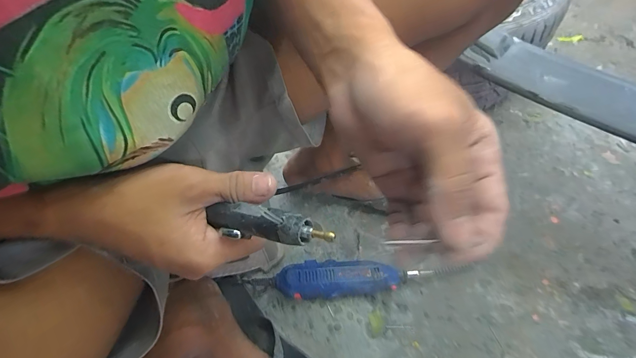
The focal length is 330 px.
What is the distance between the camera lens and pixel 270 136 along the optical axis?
39.6 cm

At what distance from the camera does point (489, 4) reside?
315 mm

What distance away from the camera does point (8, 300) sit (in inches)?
8.20

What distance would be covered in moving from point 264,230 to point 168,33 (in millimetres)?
126

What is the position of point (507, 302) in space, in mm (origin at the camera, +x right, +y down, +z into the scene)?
(309, 202, 534)

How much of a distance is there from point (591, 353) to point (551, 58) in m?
0.444

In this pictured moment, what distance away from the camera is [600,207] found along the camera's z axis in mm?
624

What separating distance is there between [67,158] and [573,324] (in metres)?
0.683

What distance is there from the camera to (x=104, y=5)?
0.528ft

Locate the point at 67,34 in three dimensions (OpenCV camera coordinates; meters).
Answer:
(-0.121, -0.070, 0.158)

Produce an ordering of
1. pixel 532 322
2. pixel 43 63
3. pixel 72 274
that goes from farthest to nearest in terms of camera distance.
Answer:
pixel 532 322 → pixel 72 274 → pixel 43 63

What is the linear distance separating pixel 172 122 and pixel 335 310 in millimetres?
421

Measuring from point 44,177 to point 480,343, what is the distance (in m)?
0.575

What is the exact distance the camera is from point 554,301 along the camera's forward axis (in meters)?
0.535

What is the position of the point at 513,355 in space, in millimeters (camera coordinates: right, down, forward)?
(297, 267, 497)

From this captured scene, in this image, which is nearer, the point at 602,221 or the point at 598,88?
the point at 598,88

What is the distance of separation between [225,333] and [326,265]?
17.4 centimetres

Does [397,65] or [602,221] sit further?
[602,221]

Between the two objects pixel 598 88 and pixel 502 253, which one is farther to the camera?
pixel 502 253

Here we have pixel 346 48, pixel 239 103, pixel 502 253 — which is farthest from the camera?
pixel 502 253

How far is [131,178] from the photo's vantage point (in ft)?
0.687

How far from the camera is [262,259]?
1.737 feet

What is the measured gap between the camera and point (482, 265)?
56.5 centimetres
